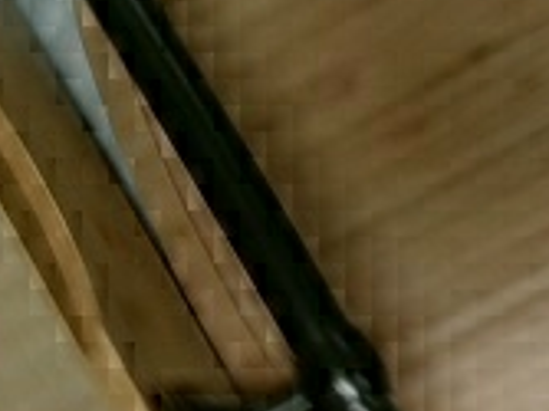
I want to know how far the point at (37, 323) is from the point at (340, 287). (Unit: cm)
About 12.3 cm apart.

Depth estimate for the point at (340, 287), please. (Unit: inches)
Estimated at 16.2 in.

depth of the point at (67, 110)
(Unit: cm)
Somewhere near 43.0 cm.

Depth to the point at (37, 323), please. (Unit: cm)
The depth is 43.3 cm.

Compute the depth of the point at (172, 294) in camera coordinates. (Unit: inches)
It's about 16.0 in away.

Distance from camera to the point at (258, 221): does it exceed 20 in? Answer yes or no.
No

